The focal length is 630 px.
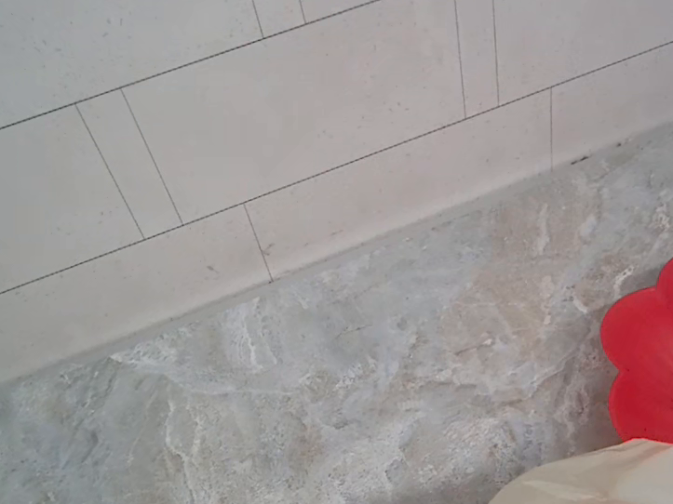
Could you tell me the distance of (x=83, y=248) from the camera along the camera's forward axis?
601 mm

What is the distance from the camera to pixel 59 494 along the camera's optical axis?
18.54 inches

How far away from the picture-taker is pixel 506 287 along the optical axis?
525 mm

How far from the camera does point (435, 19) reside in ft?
1.905

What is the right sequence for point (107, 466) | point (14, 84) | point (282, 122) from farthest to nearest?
point (282, 122)
point (14, 84)
point (107, 466)

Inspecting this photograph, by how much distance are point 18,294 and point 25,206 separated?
0.081m

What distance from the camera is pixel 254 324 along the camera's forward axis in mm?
562

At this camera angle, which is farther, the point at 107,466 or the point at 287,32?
the point at 287,32

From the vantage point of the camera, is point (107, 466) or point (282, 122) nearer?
point (107, 466)

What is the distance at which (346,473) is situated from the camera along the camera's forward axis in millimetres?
423

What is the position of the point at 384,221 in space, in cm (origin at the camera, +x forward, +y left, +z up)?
(63.6, -5.1, 2.3)

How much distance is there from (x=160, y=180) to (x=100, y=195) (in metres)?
0.052

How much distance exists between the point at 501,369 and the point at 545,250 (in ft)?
0.447

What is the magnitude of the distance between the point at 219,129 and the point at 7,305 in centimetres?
24.5

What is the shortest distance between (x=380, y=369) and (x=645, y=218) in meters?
0.278

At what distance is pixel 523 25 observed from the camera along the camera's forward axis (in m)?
0.603

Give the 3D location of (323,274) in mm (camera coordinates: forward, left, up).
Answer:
(592, 10, -24)

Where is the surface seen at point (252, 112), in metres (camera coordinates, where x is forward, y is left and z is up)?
(0.582, 0.069, 0.107)

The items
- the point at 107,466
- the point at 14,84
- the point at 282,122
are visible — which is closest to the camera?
the point at 107,466

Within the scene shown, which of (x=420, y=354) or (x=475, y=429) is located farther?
(x=420, y=354)

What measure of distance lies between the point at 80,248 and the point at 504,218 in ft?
1.273

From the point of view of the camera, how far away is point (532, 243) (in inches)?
21.95

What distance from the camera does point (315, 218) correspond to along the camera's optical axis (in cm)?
64.3
